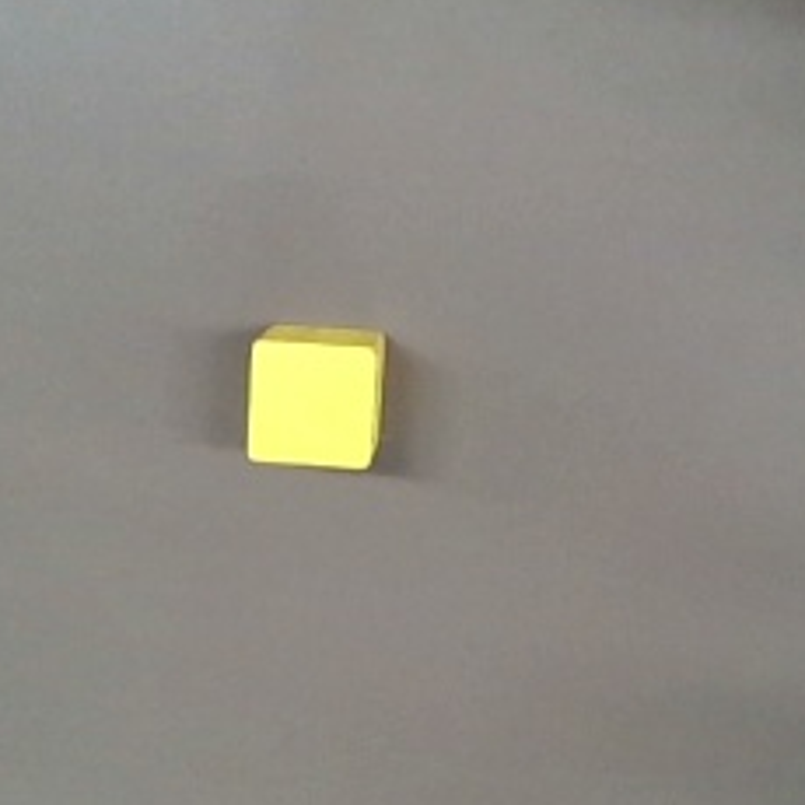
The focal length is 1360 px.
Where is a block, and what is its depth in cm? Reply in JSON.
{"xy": [320, 404], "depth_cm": 53.7}
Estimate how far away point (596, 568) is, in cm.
59.9
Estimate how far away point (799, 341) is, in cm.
57.5
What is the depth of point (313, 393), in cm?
53.6
